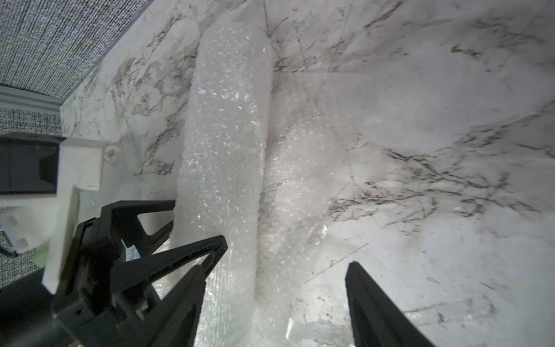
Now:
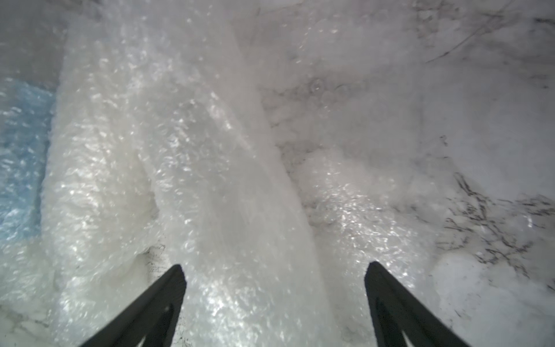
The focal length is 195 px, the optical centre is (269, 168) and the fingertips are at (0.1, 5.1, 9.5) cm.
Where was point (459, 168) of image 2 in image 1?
[383, 145]
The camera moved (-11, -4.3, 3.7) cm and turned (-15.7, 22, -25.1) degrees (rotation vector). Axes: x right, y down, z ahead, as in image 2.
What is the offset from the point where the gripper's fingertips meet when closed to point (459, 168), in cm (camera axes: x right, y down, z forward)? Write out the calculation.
In image 1: (383, 145)
Lens distortion: small
Corrected for the turn = (383, 145) rotated by (15.7, -22, 25.1) degrees = (311, 128)
Disparity in x = 311 - 459 = -148 px
Pixels from centre = 311 - 269 = 42 px
Depth = (focal length * move right - pixels from centre * move ahead) / disparity = (195 * (-11) - 42 * 3.7) / (-148) = (-2145 - 155.4) / (-148) = -2300.4 / (-148) = 15.5 cm
Right of the camera = (x - centre x) * depth / focal length = (459 - 269) * 15.5 / 195 = 15.1 cm
Down from the camera = (y - centre y) * depth / focal length = (168 - 168) * 15.5 / 195 = 0.0 cm
From the fingertips = (right, down, depth) - fingertips = (15.1, 0.0, 15.5) - (0.1, 5.1, 9.5) = (15.0, -5.1, 6.0) cm
If I closed now, would that point be between the fingertips? no
